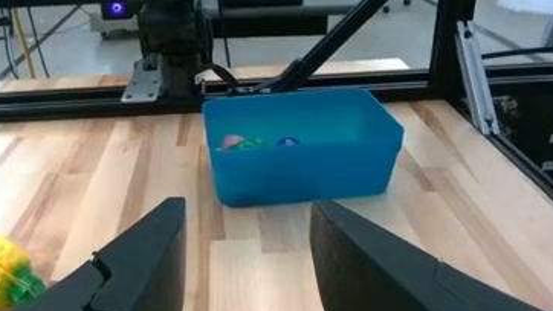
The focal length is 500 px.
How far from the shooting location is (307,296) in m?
0.473

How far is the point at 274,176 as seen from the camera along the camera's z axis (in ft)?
1.828

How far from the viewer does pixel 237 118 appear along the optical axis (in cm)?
65.8

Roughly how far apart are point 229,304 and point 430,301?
0.410 m

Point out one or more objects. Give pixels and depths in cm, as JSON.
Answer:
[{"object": "teal tupperware", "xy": [301, 159], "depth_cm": 54.9}]

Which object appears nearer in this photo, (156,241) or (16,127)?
(156,241)

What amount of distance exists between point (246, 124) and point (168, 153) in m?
0.128

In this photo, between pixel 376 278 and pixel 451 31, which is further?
pixel 451 31

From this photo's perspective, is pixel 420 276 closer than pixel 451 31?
Yes

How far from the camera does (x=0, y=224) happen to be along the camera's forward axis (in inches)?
20.93

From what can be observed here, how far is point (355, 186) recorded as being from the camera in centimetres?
58.6

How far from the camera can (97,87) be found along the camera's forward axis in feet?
2.811

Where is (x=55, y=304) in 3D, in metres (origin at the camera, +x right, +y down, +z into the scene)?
(-0.027, 0.018, 0.058)

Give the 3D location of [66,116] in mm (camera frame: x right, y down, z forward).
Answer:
(-354, -65, 791)

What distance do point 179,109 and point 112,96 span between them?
13.8cm

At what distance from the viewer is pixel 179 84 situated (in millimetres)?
746

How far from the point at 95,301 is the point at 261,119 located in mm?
607

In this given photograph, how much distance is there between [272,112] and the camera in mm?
660
